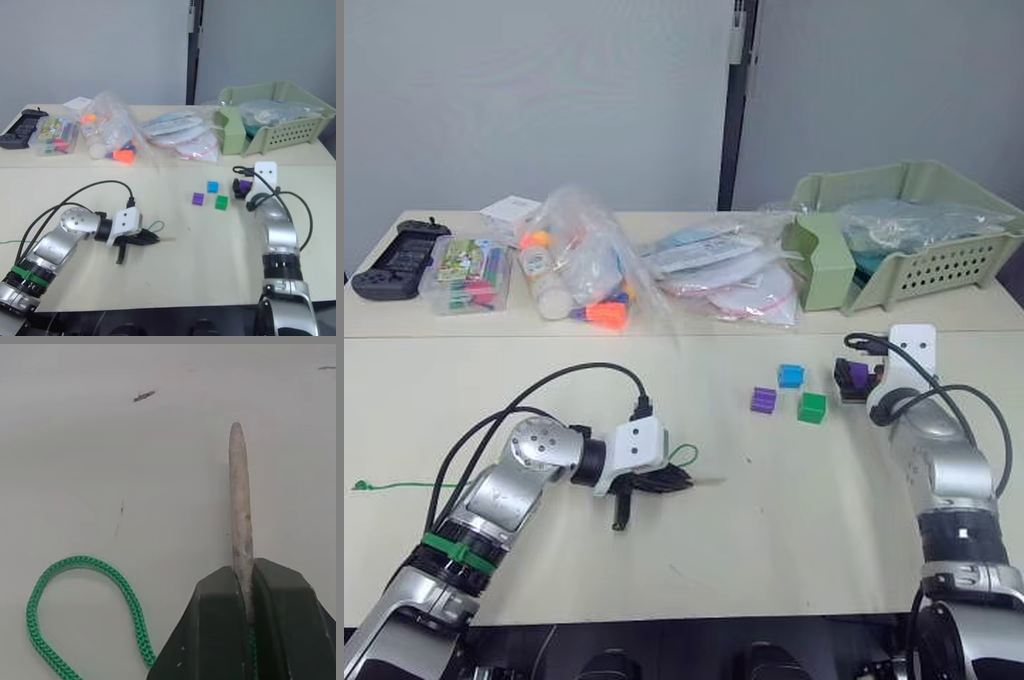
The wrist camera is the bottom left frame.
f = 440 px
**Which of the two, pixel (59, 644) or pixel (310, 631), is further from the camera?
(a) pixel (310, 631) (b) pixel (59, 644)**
b

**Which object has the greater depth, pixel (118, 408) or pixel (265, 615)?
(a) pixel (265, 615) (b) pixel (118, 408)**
b

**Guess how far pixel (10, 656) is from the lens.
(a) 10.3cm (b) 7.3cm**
a

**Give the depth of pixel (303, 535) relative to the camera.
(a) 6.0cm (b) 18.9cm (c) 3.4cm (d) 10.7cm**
d

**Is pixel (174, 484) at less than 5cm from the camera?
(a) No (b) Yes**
a

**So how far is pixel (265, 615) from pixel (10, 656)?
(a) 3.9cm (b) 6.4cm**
b

